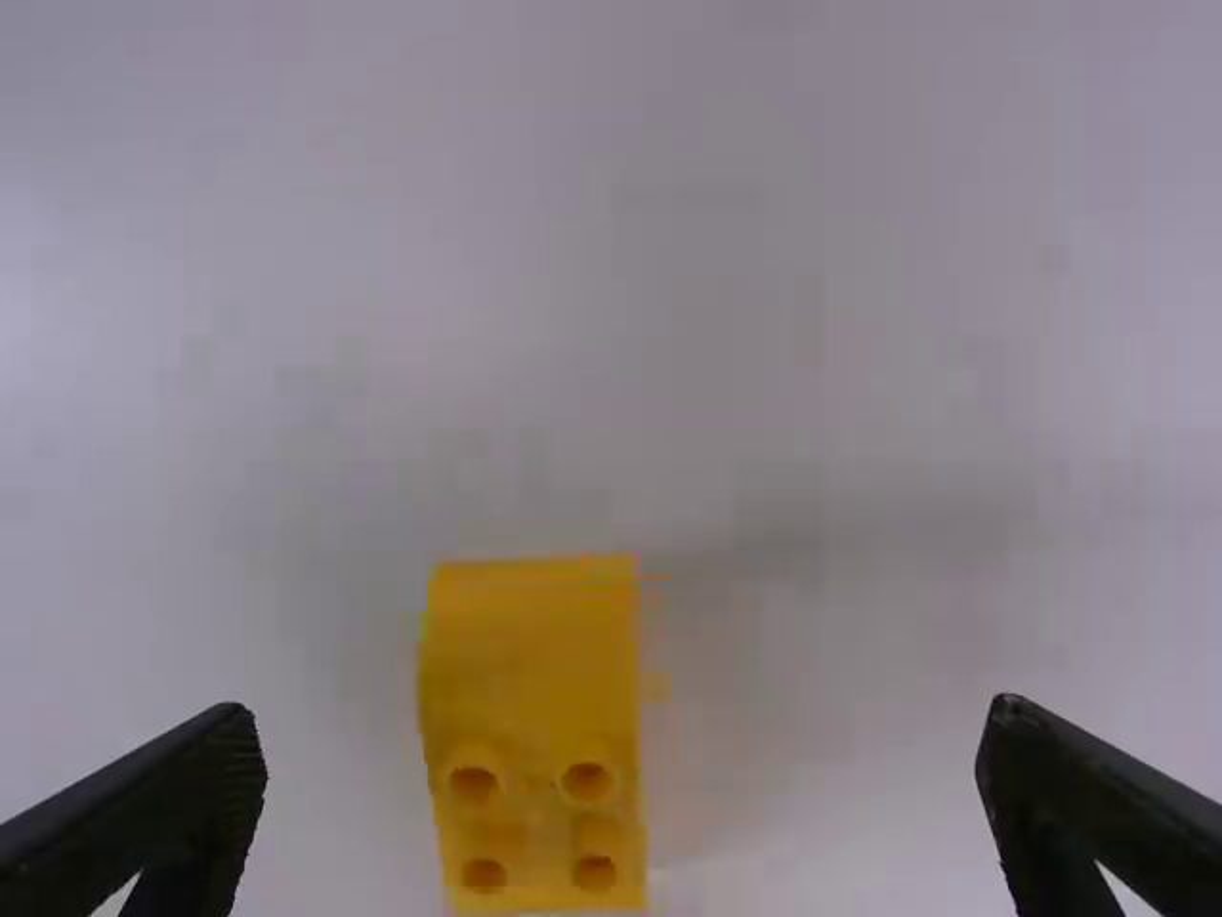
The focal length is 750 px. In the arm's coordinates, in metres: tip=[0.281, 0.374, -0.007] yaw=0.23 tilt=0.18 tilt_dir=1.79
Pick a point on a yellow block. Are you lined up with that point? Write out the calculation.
Yellow block: pixel (537, 736)
Going straight down, the gripper lands at: (618, 717)
Error right in the picture ≈ -0.011 m
Error up in the picture ≈ -0.003 m
Picture right, in the arm's axes = (cos(yaw), sin(yaw)) = (cos(0.23), sin(0.23)) = (0.974, 0.228)
Picture up, in the arm's axes = (-sin(yaw), cos(yaw)) = (-0.228, 0.974)
Move = error right × picture right + error up × picture up = -0.011 × (0.974, 0.228) + (-0.003) × (-0.228, 0.974) = (-0.010, -0.005) m
Goal = tip + move = (0.281, 0.374) + (-0.010, -0.005) = (0.271, 0.369) m
Distance to move = √((-0.010)² + (-0.005)²) = 0.011 m
Lined up (within 0.02 m)? 0.011 < 0.02, so yes
